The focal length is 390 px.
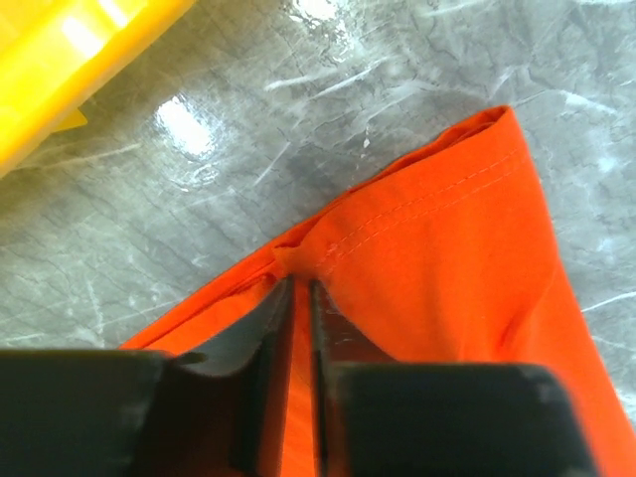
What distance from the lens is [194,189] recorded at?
143 millimetres

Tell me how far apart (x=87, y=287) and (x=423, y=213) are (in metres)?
0.137

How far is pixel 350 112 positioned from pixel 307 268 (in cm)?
6.1

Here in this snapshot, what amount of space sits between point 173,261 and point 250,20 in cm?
9.2

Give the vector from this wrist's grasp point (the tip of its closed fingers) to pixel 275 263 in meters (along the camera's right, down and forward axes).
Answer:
(-0.010, -0.009, 0.006)

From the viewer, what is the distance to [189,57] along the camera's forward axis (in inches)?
4.91

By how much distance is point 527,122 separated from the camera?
14.1 cm

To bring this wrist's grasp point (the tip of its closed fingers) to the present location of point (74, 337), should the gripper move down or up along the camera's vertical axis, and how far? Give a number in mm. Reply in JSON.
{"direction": "down", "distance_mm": 24}

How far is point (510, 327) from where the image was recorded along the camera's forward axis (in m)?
0.169

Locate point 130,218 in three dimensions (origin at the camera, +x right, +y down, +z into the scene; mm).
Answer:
(-70, -9, 146)

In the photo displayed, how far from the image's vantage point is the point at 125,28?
67 mm

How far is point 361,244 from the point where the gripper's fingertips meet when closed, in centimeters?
2.8

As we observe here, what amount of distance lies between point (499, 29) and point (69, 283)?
0.608 ft

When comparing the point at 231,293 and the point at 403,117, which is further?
the point at 231,293

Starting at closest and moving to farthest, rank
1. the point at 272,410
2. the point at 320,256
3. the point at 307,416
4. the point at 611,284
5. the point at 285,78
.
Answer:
the point at 307,416
the point at 272,410
the point at 285,78
the point at 320,256
the point at 611,284

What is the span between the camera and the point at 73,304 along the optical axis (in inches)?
6.32

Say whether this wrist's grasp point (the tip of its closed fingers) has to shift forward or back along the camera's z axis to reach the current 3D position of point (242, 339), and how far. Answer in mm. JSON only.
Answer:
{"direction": "back", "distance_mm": 62}

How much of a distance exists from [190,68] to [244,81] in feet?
0.059

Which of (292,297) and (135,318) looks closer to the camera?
(292,297)

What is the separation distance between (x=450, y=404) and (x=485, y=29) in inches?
5.29

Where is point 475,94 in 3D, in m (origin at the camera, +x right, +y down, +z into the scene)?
(0.056, -0.051, 0.135)

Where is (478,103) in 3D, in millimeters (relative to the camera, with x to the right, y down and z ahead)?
(57, -49, 137)

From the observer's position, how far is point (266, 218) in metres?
0.150

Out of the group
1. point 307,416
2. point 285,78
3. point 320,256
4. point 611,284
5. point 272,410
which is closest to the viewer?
point 307,416

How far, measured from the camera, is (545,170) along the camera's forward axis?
5.87 inches

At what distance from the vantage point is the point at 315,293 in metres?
0.126

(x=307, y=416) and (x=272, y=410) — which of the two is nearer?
(x=307, y=416)
